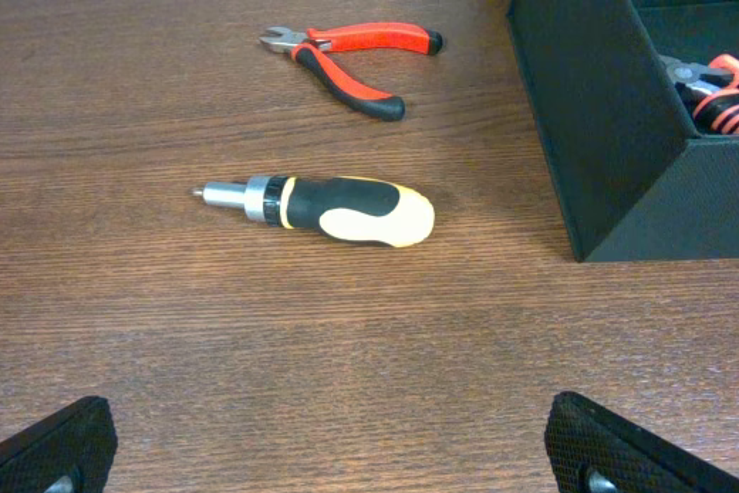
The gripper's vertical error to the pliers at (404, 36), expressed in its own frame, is 7 cm up.
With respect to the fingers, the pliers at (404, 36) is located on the right.
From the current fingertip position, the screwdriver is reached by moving 1 cm to the right, 0 cm up and 12 cm forward.
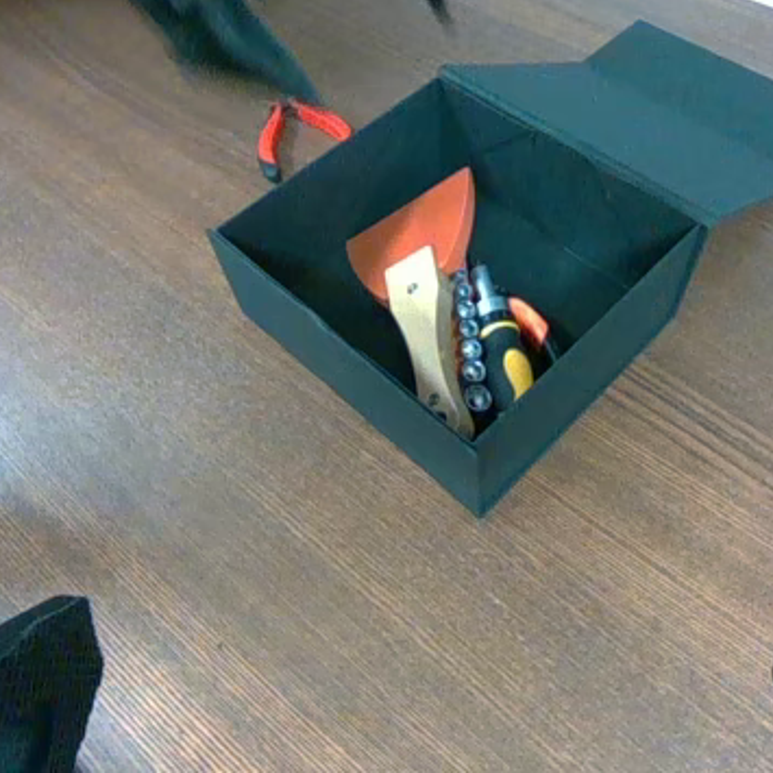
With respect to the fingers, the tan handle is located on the left.
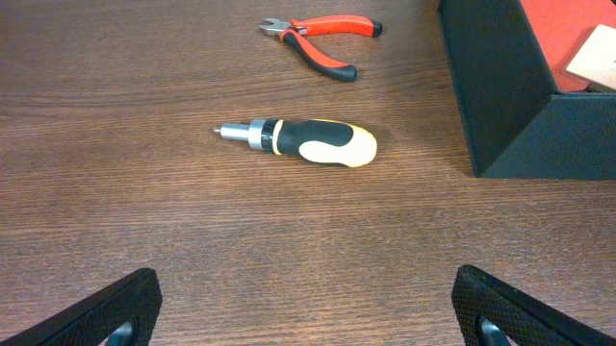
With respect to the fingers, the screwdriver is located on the right.
